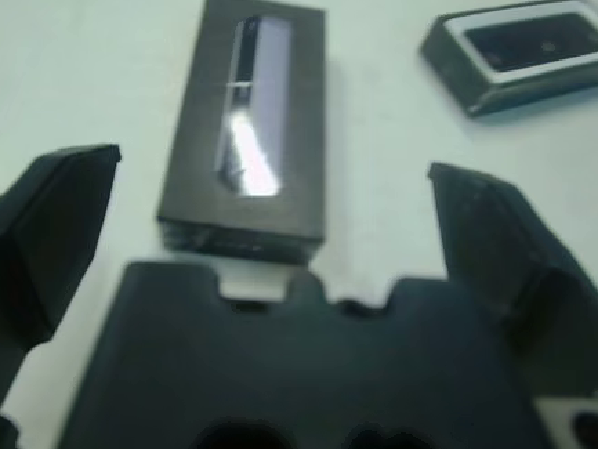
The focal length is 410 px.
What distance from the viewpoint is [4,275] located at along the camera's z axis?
71 mm

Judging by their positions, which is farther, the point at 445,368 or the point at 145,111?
the point at 145,111

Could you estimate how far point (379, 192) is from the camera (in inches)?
6.87

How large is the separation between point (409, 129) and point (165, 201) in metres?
0.121

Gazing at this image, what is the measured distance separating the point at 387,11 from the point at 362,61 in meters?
0.045

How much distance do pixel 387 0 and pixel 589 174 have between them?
13.9 centimetres

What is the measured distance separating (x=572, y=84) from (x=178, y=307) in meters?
0.241

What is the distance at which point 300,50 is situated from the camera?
16.5 centimetres

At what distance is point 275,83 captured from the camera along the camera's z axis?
0.155 metres

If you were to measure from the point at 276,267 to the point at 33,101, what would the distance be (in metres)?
0.122

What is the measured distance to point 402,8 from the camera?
0.229m

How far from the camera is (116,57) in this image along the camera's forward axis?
6.97 inches

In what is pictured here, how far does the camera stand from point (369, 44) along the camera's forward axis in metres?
0.212

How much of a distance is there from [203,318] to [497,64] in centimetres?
19.5

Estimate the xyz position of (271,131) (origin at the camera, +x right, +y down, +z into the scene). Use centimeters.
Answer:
(-1.0, -3.4, 14.5)

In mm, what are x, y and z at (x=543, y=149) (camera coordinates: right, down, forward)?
(118, -36, 203)

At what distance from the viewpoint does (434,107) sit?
0.660 ft

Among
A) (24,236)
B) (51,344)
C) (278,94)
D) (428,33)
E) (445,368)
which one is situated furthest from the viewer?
(428,33)

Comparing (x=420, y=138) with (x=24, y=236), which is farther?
(x=420, y=138)

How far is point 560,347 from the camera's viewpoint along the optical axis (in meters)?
0.074

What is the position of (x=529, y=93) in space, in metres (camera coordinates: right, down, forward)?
(0.112, -0.064, 0.202)

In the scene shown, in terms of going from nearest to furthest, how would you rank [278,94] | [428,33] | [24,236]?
[24,236]
[278,94]
[428,33]
